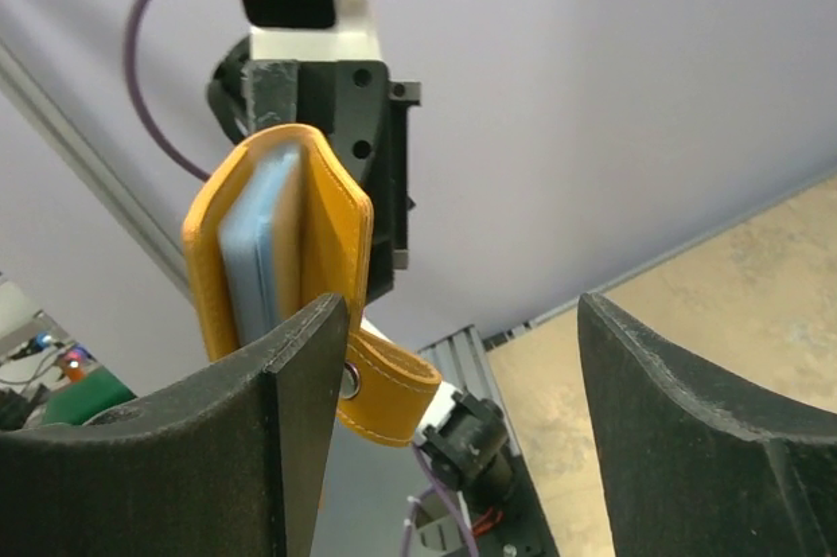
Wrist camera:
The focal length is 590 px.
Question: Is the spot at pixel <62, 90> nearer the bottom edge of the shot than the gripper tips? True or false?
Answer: false

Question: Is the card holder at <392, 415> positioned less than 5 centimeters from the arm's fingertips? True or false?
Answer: false

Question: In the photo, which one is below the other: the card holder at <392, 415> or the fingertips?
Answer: the card holder at <392, 415>

